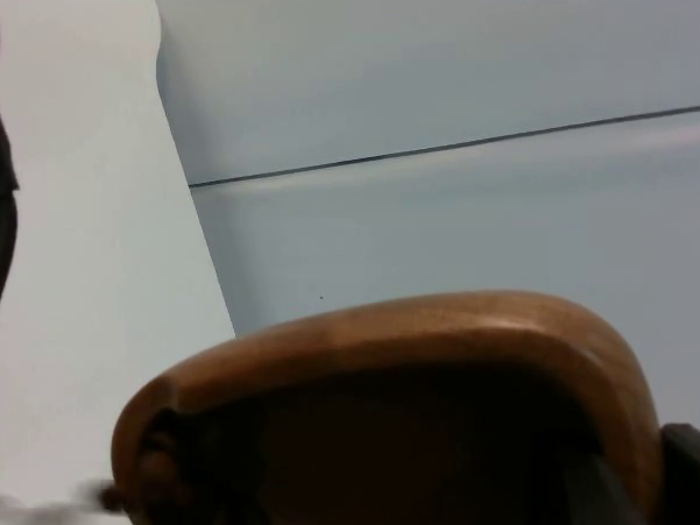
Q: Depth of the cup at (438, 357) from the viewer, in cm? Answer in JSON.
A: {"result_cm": 11}
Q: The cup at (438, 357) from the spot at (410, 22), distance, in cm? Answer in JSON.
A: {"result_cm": 40}
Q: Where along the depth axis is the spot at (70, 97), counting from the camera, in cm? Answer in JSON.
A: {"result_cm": 46}
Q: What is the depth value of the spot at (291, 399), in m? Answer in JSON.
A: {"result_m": 0.13}
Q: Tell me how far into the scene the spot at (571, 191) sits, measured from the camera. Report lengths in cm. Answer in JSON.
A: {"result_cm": 47}
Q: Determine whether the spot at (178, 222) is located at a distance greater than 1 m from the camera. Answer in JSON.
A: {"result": false}
